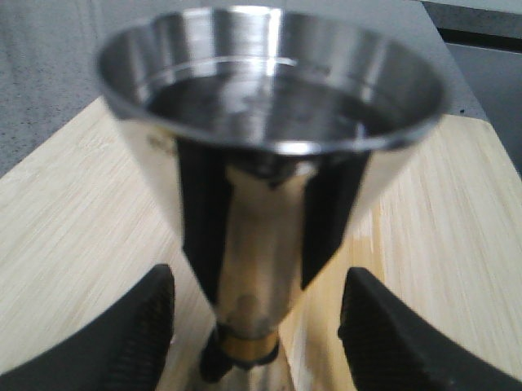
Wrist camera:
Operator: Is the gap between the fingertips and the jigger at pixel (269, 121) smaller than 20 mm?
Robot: No
